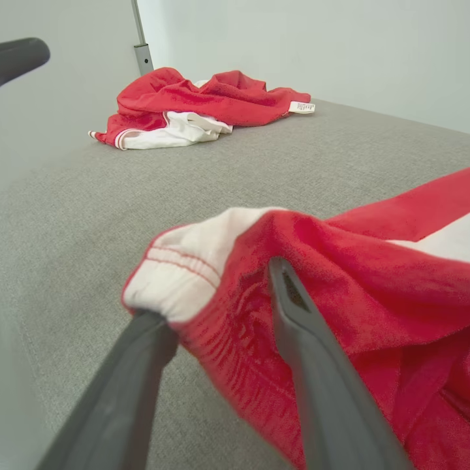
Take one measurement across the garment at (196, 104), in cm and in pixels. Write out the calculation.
Actual span ≈ 26.1 cm
Edge pixels: (118, 110), (310, 97)
Apparent span = √((310 − 118)² + (110 − 97)²) = 192 px
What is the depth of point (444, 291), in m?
0.105
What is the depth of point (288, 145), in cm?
32.6
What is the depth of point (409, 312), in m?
0.114
